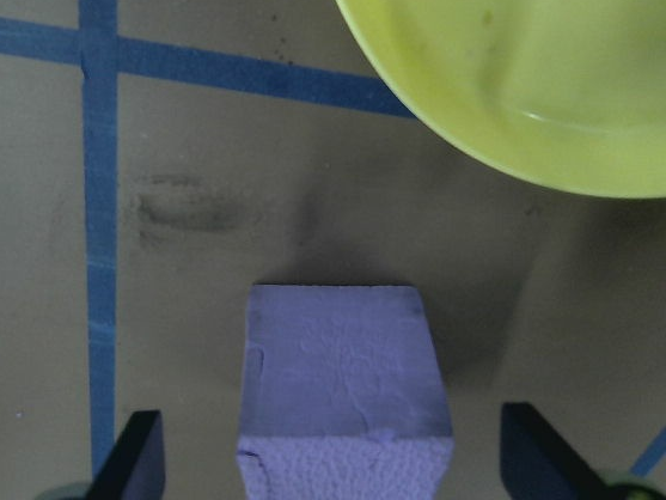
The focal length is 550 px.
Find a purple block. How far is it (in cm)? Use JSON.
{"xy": [343, 379], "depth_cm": 15.6}
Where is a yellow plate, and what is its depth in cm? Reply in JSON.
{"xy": [523, 34], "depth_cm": 14.4}
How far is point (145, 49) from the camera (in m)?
0.153
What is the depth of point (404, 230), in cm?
18.3
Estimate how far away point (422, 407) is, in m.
0.148
